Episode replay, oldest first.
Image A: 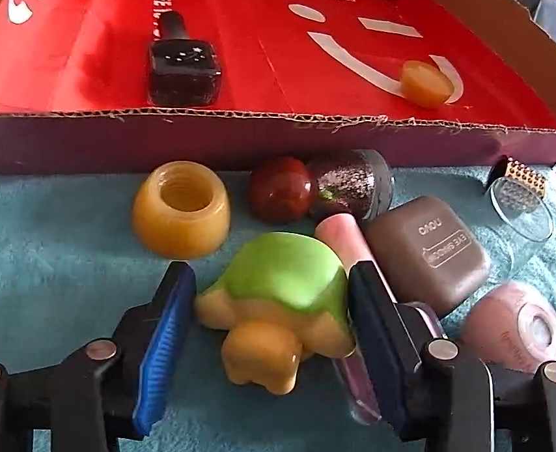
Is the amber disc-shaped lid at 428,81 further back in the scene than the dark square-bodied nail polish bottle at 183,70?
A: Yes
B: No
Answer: A: Yes
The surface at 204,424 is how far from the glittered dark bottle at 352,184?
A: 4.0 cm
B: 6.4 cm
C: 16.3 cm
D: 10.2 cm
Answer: D: 10.2 cm
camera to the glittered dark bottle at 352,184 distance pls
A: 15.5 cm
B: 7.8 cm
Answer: A: 15.5 cm
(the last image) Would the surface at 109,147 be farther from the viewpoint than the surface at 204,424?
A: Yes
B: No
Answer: A: Yes
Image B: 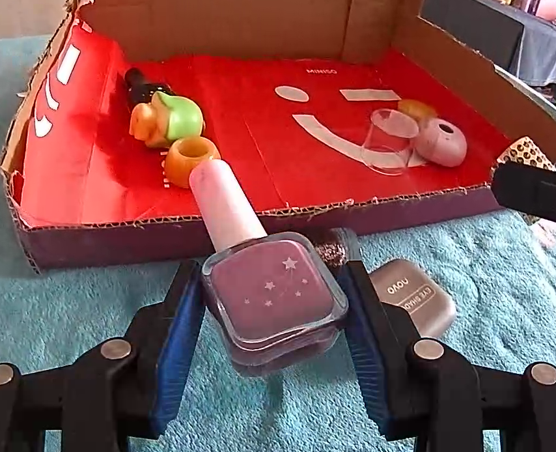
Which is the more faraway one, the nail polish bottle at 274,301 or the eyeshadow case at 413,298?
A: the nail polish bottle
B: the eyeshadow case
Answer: B: the eyeshadow case
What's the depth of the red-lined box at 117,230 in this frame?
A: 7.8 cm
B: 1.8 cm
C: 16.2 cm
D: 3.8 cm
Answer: C: 16.2 cm
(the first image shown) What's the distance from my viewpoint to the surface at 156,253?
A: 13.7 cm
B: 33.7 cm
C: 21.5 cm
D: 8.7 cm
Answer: A: 13.7 cm
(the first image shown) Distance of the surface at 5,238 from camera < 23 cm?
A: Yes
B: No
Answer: A: Yes
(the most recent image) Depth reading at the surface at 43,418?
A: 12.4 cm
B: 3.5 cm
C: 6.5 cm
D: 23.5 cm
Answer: C: 6.5 cm
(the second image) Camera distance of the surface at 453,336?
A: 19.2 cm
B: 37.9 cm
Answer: A: 19.2 cm
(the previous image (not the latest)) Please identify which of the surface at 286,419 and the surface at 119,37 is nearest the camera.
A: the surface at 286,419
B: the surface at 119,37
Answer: A: the surface at 286,419
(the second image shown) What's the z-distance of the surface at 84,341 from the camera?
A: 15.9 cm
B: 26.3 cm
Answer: A: 15.9 cm
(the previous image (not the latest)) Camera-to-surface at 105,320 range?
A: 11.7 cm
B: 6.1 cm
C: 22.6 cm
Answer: A: 11.7 cm
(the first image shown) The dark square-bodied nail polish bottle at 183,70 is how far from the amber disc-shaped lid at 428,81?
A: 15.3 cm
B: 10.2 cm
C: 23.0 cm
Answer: A: 15.3 cm
